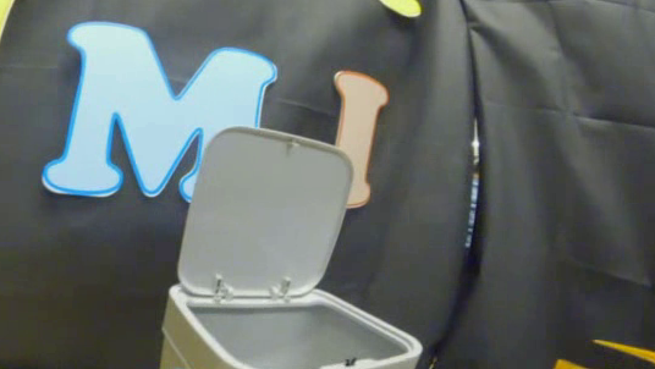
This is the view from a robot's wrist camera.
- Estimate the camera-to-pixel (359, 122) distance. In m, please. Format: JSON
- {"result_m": 0.908}
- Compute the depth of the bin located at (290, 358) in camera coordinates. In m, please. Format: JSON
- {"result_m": 0.503}
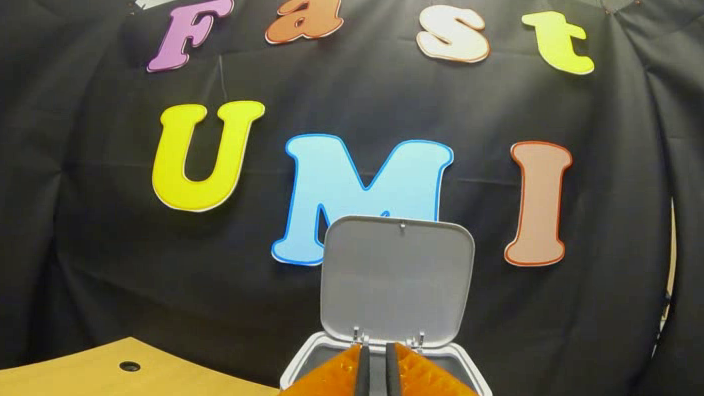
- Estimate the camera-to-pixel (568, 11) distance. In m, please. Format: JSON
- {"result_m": 0.636}
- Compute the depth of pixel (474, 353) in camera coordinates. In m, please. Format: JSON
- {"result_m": 0.575}
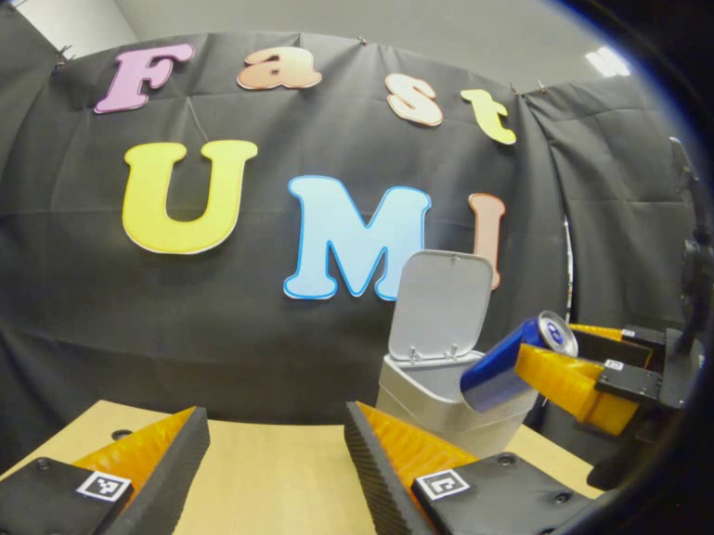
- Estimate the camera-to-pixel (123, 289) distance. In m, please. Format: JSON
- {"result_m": 0.538}
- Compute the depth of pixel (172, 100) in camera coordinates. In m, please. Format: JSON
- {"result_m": 0.585}
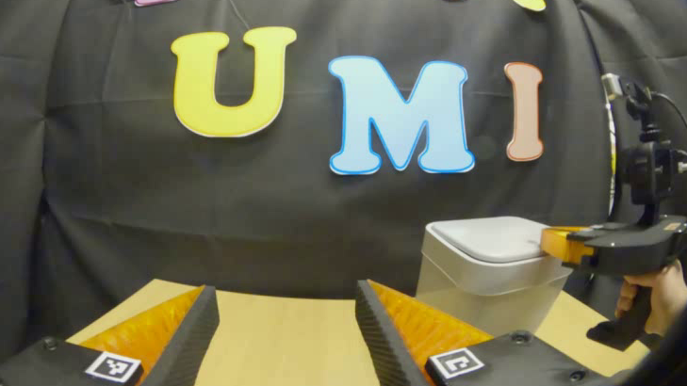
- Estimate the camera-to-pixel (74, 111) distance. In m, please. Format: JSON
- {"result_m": 0.600}
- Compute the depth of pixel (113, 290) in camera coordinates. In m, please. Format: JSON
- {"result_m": 0.723}
